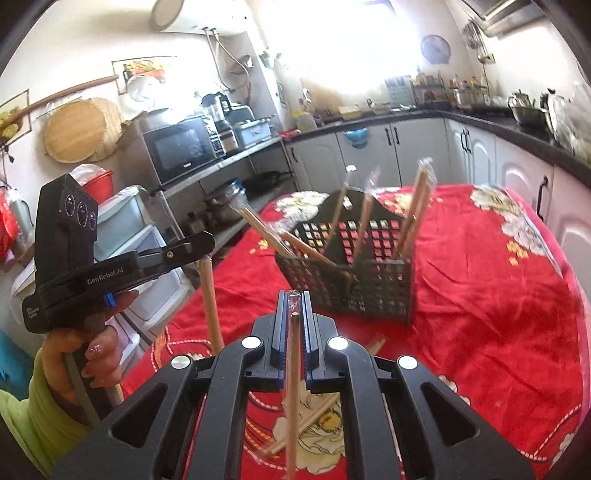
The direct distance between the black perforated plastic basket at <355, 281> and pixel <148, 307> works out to 88 centimetres.
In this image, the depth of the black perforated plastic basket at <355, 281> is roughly 26 centimetres.
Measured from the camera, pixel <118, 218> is 66 centimetres away.
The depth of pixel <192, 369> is 6 centimetres.
